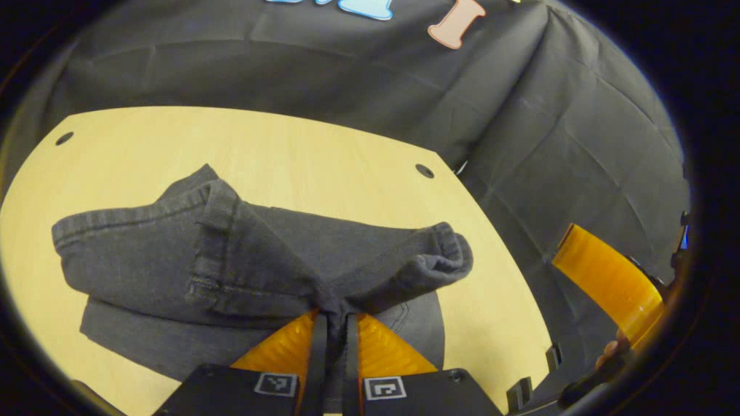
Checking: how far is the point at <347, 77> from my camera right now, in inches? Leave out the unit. 22.6
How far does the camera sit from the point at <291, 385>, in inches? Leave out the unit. 2.3
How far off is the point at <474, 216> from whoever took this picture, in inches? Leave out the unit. 21.4
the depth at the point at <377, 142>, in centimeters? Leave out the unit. 64.2
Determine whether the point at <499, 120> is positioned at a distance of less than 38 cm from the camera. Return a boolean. false
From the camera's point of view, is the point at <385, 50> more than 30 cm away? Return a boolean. true
